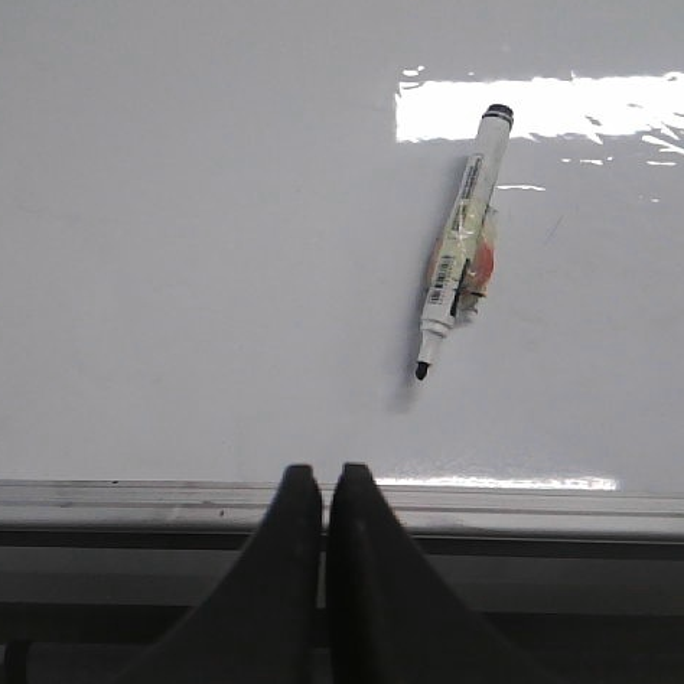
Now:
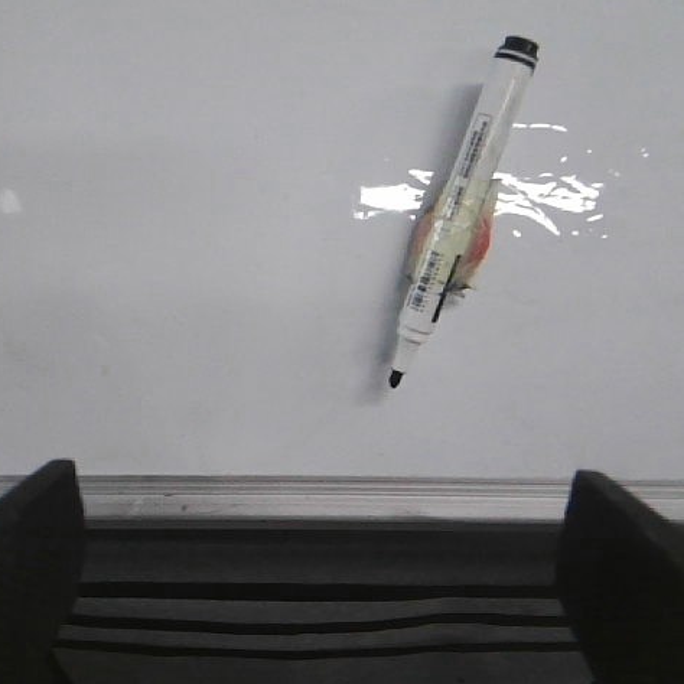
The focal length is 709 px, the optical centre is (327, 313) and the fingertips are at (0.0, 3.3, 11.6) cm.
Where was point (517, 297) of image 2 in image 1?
[524, 317]
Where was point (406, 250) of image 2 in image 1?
[423, 273]
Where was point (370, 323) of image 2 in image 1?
[396, 339]
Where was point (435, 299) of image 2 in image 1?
[450, 294]
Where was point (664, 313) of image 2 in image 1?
[658, 332]
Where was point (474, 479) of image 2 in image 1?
[504, 489]
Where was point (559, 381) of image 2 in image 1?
[572, 392]
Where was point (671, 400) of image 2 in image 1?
[682, 411]
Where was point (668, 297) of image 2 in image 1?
[659, 319]
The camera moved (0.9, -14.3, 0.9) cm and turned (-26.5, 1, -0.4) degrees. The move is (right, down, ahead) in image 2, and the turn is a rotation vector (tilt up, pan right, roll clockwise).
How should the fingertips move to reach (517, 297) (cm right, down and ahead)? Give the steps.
In image 1: (524, 317)
Lens distortion: small
With the camera's turn undone = (524, 317) rotated by (26.5, -1, 0.4) degrees = (533, -33)
Parallax in y = -33 - 297 = -330 px
Pixels from centre = -33 - 313 = -346 px
Depth = (focal length * move down - pixels from centre * move ahead) / parallax = (709 * (-14.3) - (-346) * 0.9) / (-330) = (-10138.7 - (-311.4)) / (-330) = -9827.3 / (-330) = 29.8 cm
Right of the camera = (x - centre x) * depth / focal length = (517 - 327) * 29.8 / 709 = 8.0 cm
Down from the camera = (y - centre y) * depth / focal length = (297 - 313) * 29.8 / 709 = -0.7 cm
Offset = (right, down, depth) - fingertips = (8.0, -0.7, 29.8) - (0.0, 3.3, 11.6) = (8.0, -4.0, 18.2) cm
Would the fingertips close on that exact spot? no
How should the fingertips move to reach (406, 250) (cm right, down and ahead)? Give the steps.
In image 1: (423, 273)
Lens distortion: small
With the camera's turn undone = (423, 273) rotated by (26.5, -1, 0.4) degrees = (425, -91)
Parallax in y = -91 - 250 = -341 px
Pixels from centre = -91 - 313 = -404 px
Depth = (focal length * move down - pixels from centre * move ahead) / parallax = (709 * (-14.3) - (-404) * 0.9) / (-341) = (-10138.7 - (-363.6)) / (-341) = -9775.1 / (-341) = 28.7 cm
Right of the camera = (x - centre x) * depth / focal length = (406 - 327) * 28.7 / 709 = 3.2 cm
Down from the camera = (y - centre y) * depth / focal length = (250 - 313) * 28.7 / 709 = -2.6 cm
Offset = (right, down, depth) - fingertips = (3.2, -2.6, 28.7) - (0.0, 3.3, 11.6) = (3.2, -5.9, 17.1) cm
Would the fingertips close on that exact spot? no
